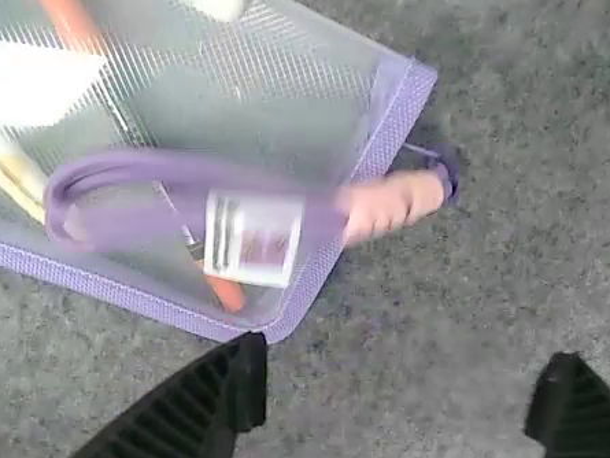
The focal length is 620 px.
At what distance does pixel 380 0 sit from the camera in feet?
0.721

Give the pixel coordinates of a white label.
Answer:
(255, 236)

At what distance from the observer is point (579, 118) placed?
232mm

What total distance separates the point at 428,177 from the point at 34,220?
14.6 centimetres

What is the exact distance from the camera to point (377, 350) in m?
0.252

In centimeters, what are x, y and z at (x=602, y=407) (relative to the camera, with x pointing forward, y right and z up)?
(10.2, 5.0, -3.0)

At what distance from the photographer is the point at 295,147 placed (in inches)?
9.06

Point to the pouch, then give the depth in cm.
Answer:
[143,59], 21.9 cm

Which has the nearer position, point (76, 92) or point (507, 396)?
point (76, 92)

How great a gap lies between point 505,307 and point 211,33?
155 millimetres

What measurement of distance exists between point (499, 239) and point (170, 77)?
0.138m

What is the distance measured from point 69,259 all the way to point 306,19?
0.123 m

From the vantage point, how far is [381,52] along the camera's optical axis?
224 mm

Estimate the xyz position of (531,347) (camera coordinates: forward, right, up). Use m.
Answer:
(0.254, 0.094, -0.049)

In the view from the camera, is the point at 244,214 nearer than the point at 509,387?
Yes

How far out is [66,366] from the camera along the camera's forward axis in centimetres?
24.6

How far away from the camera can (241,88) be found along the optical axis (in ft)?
0.735

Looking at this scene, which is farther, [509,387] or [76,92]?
[509,387]

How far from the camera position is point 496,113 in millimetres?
231
